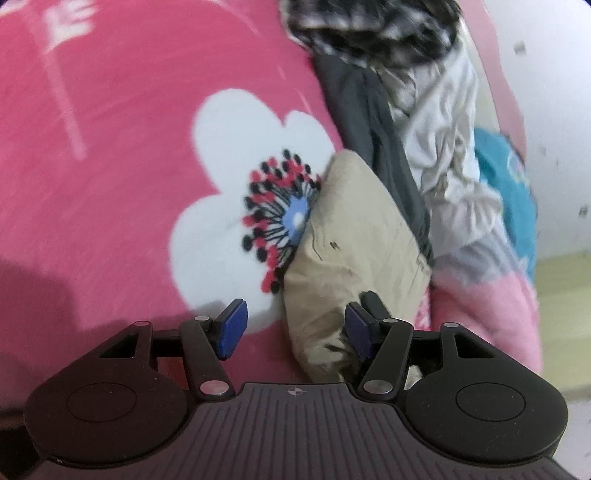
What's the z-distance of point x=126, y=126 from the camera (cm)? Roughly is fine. around 12 centimeters
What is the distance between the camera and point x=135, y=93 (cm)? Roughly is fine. around 13 centimeters
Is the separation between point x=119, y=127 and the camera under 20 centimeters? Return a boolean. true
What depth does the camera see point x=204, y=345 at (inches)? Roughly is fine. around 3 inches
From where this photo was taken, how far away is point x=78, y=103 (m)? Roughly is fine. around 0.10 meters
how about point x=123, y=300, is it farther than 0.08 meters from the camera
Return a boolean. true
